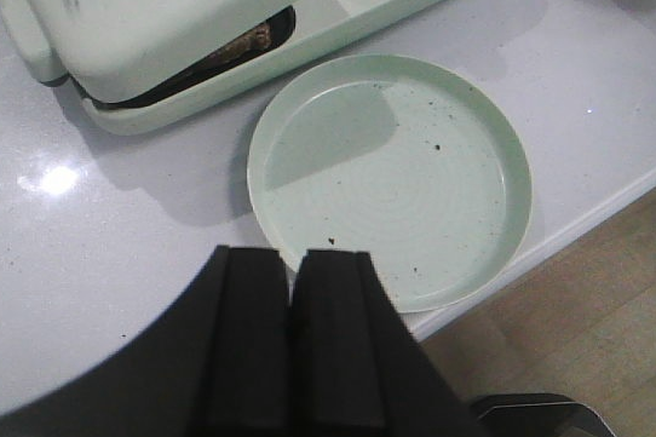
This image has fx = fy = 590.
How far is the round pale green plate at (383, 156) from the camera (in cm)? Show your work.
Physical size: about 18.4 cm
Opposite edges: (258, 126), (524, 229)
Apparent size = sqrt((524 - 258)^2 + (229 - 126)^2) = 285 px
Distance from the camera = focal length * physical size / apparent size = 590 * 18.4 / 285 = 38.1 cm
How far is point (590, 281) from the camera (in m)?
1.21
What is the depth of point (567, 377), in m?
1.13
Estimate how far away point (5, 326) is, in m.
0.35
